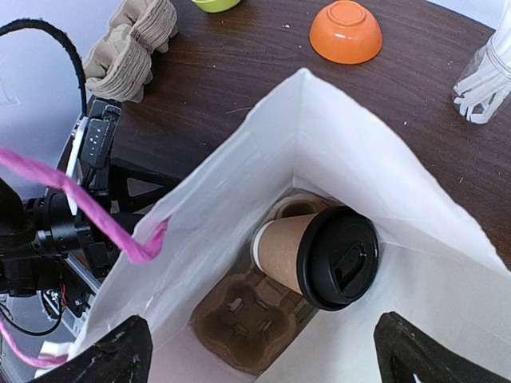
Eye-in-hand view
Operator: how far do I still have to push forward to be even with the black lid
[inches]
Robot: Approximately 3.9 inches.
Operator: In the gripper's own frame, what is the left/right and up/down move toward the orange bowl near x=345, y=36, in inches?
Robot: Right: 4.7 inches; up: 6.1 inches.
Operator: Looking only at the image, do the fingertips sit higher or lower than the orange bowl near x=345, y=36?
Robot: Lower.
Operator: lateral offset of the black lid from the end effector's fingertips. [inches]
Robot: Right: 2.3 inches.
